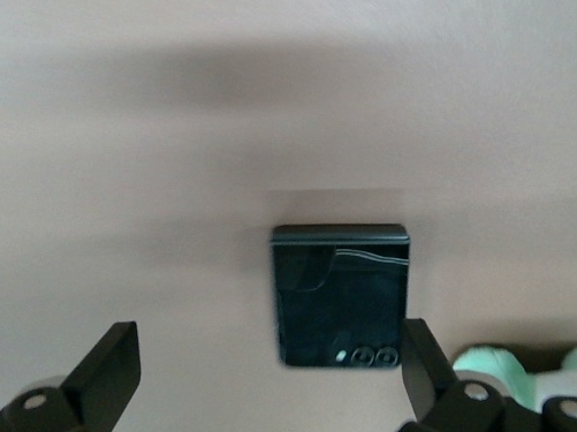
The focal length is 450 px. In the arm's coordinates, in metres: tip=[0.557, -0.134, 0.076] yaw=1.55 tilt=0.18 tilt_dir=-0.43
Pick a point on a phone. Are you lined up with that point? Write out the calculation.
Phone: pixel (341, 293)
Spot straight below the gripper: (286, 247)
Error right in the image ~ 0.028 m
Error up in the image ~ -0.026 m
Image right, in the arm's axes = (cos(yaw), sin(yaw)) = (cos(1.55), sin(1.55)) = (0.021, 1.000)
Image up, in the arm's axes = (-sin(yaw), cos(yaw)) = (-1.000, 0.021)
Move = error right * image right + error up * image up = 0.028 * (0.021, 1.000) + (-0.026) * (-1.000, 0.021) = (0.027, 0.027) m
Goal = tip + move = (0.557, -0.134) + (0.027, 0.027) = (0.584, -0.107) m
Distance to move = sqrt(0.027**2 + 0.027**2) = 0.038 m
Lined up (within 0.02 m)? 0.038 >= 0.02, so no
